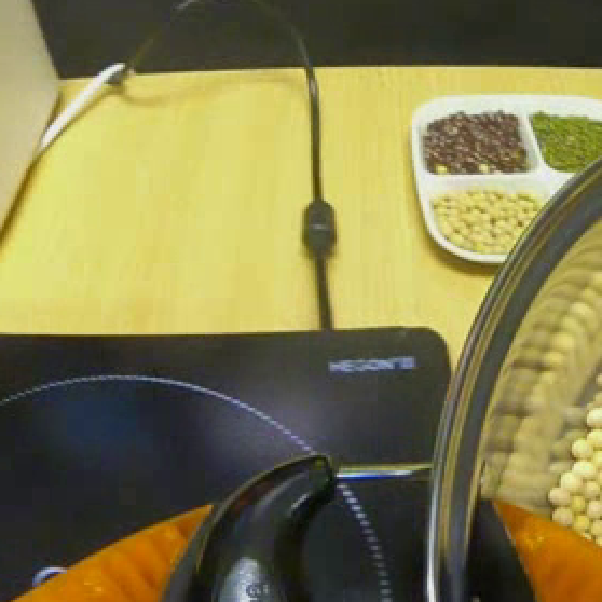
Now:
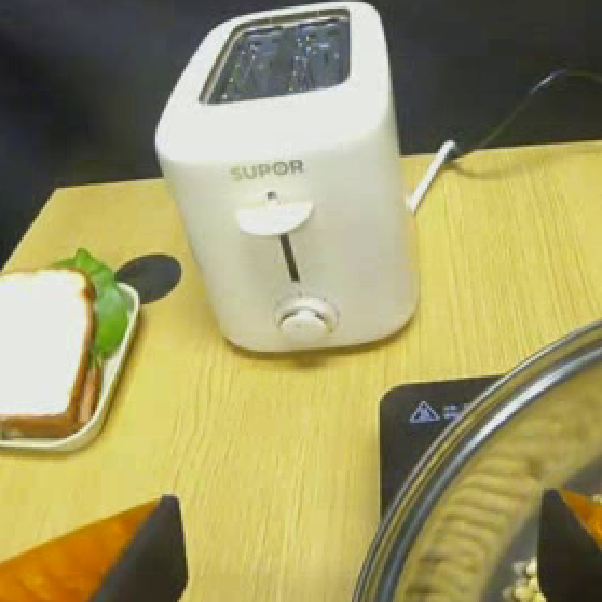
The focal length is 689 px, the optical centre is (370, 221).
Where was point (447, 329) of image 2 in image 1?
[24, 269]
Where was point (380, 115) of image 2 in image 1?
out of view
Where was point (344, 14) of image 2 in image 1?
out of view
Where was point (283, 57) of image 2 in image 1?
out of view
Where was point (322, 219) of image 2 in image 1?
out of view
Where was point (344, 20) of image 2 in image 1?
out of view
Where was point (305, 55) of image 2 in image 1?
out of view
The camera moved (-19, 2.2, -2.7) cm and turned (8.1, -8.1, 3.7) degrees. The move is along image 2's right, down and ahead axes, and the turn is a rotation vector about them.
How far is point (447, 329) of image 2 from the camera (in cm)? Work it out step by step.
In image 1: (24, 269)
Lens distortion: too large to triangulate
Depth ≈ 39.4 cm
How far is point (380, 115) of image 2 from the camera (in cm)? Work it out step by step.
In image 1: out of view, so can't triangulate
Depth ≈ 31.5 cm
